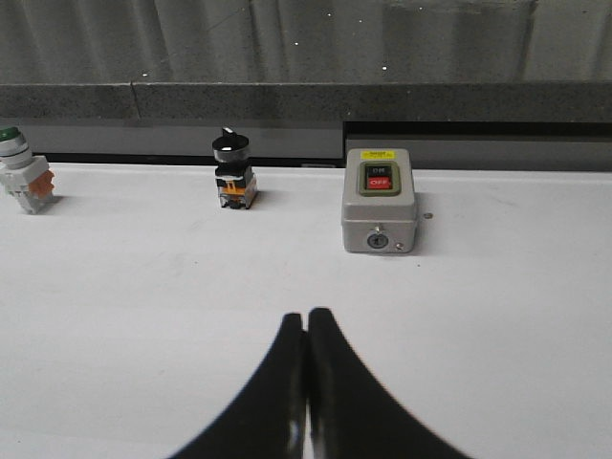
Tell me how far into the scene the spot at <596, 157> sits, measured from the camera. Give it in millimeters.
478 mm from the camera.
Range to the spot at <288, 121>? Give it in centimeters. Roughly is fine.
Estimated at 50 cm.
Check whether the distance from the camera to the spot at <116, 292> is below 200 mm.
No
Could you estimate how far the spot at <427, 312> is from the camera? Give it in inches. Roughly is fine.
Somewhere near 13 in.
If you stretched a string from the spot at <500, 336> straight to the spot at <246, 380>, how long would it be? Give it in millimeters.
Around 167 mm, point to point.
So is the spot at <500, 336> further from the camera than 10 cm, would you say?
Yes
